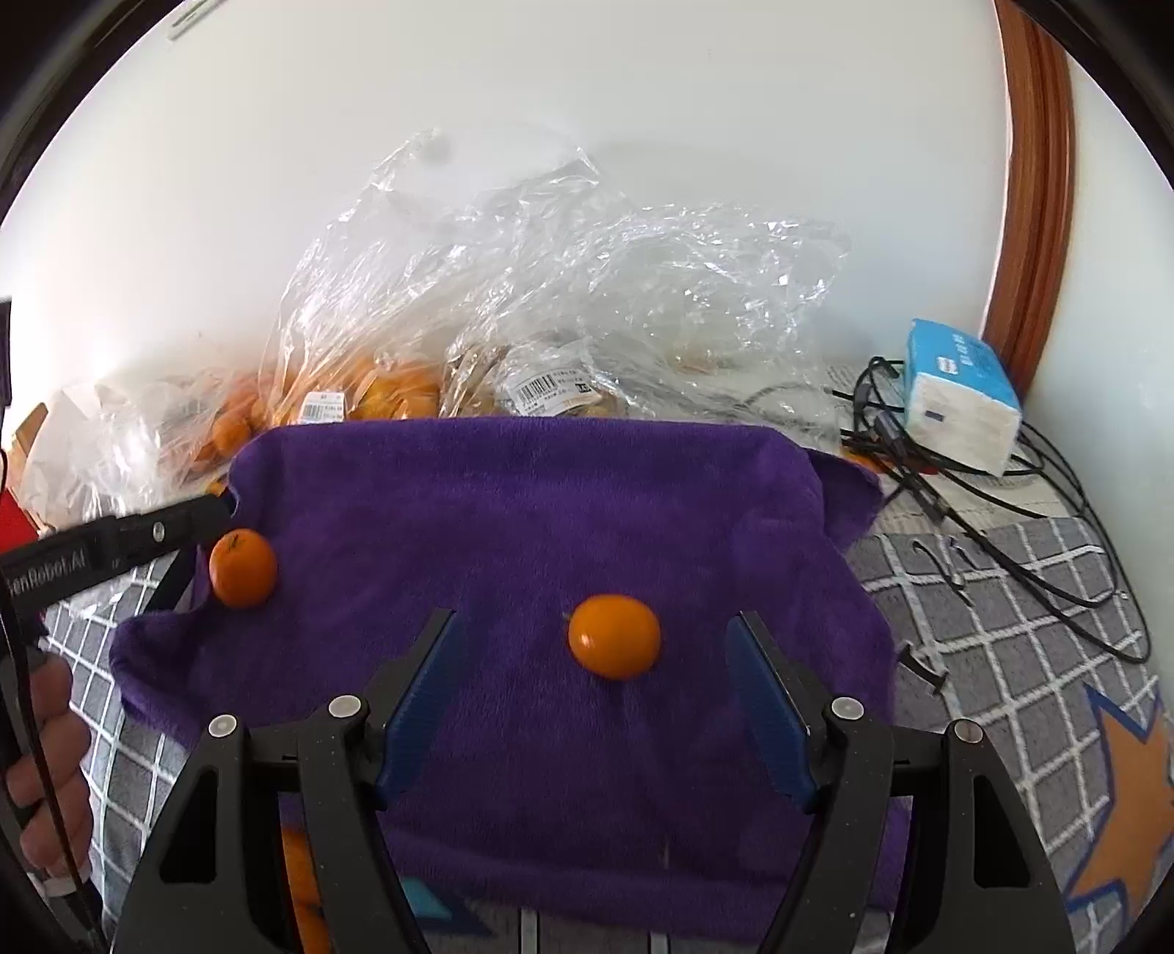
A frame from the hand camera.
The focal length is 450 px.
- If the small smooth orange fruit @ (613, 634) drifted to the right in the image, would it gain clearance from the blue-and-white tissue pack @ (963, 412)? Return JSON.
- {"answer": "no"}
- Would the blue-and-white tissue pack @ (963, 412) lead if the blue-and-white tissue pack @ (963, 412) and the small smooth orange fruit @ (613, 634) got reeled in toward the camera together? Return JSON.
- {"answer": "no"}
